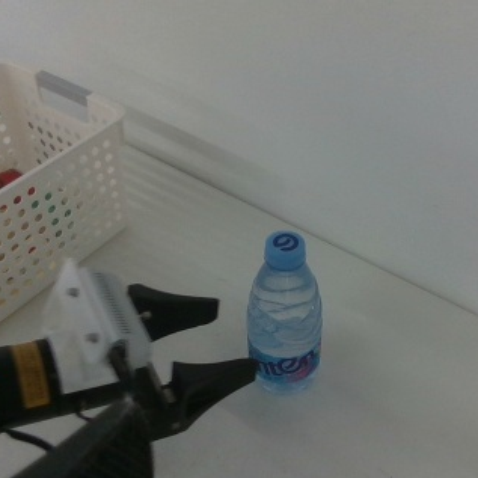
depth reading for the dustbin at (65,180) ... 25.0 in
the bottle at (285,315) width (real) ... 2.4 in
